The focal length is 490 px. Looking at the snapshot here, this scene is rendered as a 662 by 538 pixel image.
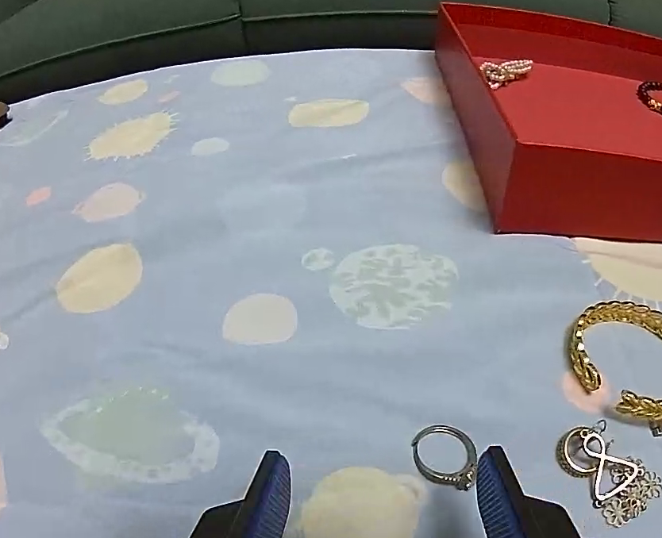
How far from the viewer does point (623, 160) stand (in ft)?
0.591

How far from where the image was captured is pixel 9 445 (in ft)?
0.504

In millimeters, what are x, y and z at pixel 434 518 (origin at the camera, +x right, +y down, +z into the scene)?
(30, 73, 130)

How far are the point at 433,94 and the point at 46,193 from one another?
26.6 centimetres

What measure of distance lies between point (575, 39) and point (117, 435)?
1.411 feet

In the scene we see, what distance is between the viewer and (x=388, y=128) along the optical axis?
29.1 cm

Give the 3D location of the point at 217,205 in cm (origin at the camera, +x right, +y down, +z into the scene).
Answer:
(-5.8, -3.3, 24.5)

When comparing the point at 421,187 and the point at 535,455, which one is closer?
the point at 535,455

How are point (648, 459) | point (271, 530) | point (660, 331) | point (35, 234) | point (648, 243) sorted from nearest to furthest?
point (271, 530)
point (648, 459)
point (660, 331)
point (648, 243)
point (35, 234)

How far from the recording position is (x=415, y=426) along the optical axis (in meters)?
0.153

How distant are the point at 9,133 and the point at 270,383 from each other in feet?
1.235

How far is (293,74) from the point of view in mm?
364

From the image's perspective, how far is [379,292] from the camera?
0.195 metres

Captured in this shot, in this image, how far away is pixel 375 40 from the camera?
0.838m

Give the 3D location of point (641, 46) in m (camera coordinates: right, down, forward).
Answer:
(0.266, -0.213, 0.345)

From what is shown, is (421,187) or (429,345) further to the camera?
(421,187)

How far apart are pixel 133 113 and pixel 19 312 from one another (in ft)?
0.642

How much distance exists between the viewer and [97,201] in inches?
10.25

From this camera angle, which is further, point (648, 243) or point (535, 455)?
point (648, 243)

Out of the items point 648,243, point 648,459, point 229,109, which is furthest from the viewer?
point 229,109

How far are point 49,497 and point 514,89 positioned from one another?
37.2 cm

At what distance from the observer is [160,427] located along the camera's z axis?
6.21 inches

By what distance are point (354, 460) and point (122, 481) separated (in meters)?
0.079
